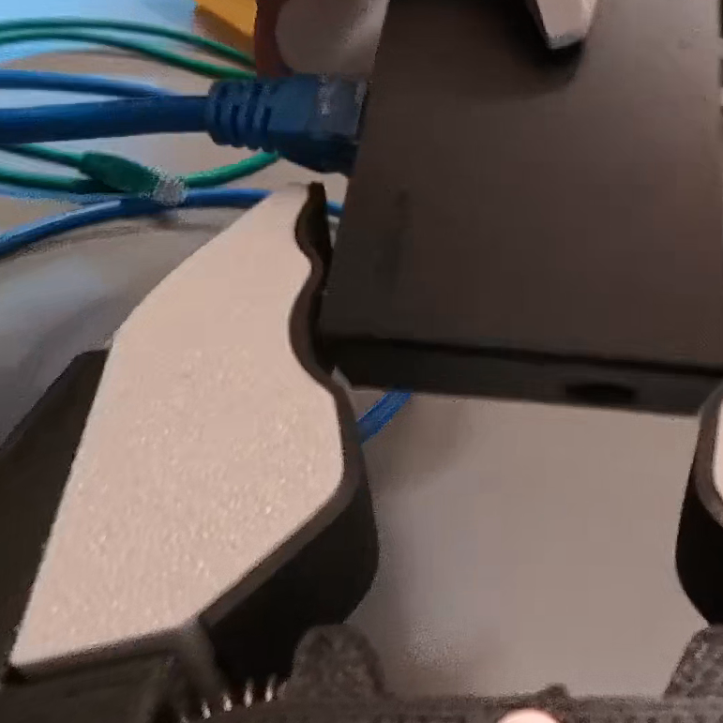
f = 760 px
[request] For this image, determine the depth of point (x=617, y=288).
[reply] 0.096 m
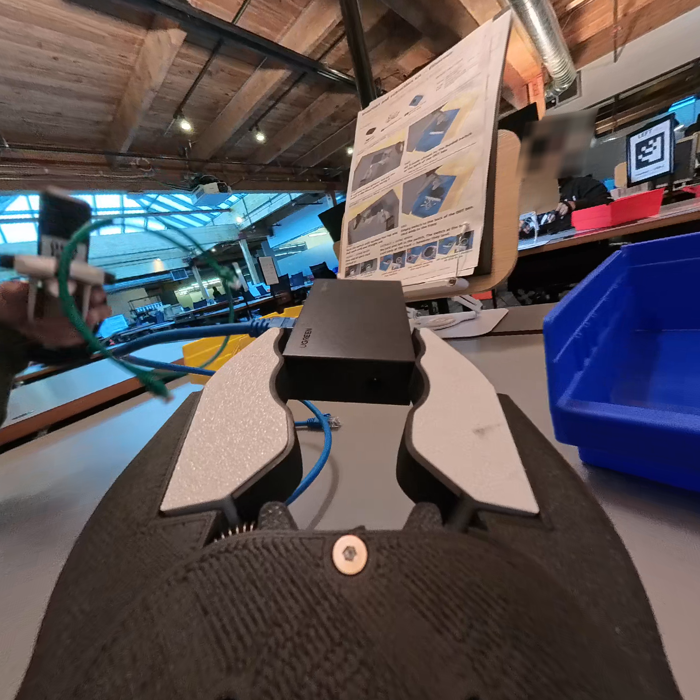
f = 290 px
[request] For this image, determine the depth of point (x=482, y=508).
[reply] 0.061 m
